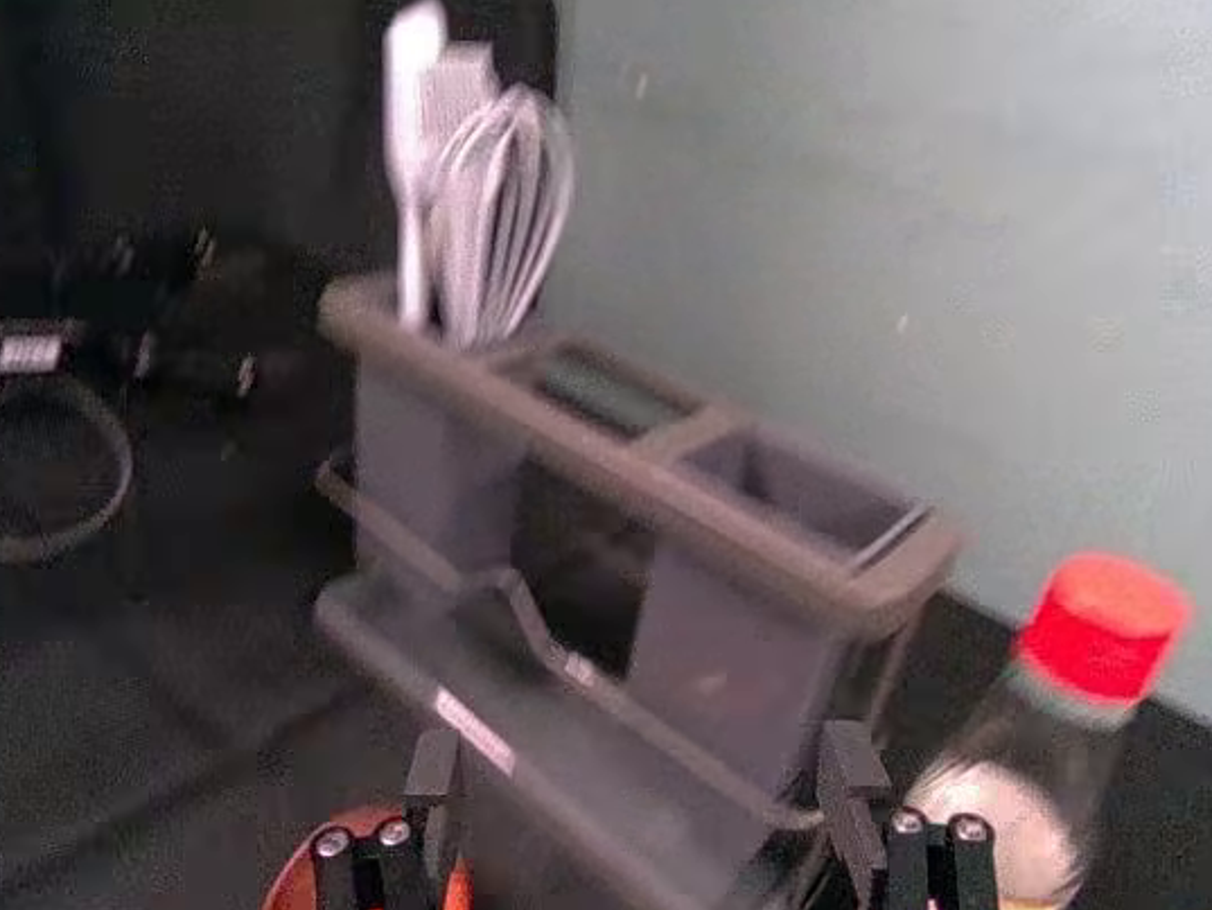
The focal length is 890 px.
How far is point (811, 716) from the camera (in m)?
0.258
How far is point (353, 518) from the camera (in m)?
0.483
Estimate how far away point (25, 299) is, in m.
0.392
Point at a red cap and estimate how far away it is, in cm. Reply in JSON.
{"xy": [1102, 633], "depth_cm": 20.6}
